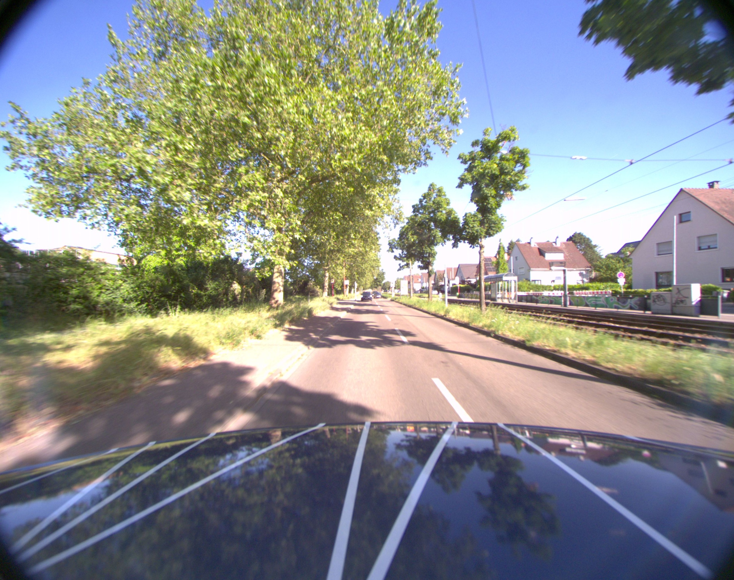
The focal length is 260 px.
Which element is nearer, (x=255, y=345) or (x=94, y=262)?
(x=255, y=345)

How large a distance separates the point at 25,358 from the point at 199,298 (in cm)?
1178

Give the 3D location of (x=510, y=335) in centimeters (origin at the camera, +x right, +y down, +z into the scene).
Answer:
(452, 136, 822)

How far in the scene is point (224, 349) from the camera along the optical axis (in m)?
6.57

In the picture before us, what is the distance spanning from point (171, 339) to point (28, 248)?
7626 mm

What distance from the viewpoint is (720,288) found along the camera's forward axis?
2261 centimetres

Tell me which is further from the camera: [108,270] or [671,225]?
[671,225]

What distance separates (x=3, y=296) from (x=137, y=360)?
8.22m

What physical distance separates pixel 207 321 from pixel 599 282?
6268cm

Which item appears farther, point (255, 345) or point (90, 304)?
point (90, 304)

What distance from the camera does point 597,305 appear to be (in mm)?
16303

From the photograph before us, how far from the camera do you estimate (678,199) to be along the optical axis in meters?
25.5

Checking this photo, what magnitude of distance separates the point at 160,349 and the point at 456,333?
355 inches

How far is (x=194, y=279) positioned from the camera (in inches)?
653

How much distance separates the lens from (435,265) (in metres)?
21.9

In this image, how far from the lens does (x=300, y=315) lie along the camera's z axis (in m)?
13.5

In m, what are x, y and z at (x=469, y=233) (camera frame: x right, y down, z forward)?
(4.57, -2.70, 11.67)

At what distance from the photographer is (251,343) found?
7909 mm

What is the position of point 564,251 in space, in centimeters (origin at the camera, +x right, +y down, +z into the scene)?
(3888, -827, 5101)

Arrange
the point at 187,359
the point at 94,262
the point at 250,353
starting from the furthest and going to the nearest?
1. the point at 94,262
2. the point at 250,353
3. the point at 187,359

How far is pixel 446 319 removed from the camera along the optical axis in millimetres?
13407

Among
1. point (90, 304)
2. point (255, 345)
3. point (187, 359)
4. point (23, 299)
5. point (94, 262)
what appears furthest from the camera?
point (94, 262)

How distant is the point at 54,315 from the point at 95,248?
2.82 meters
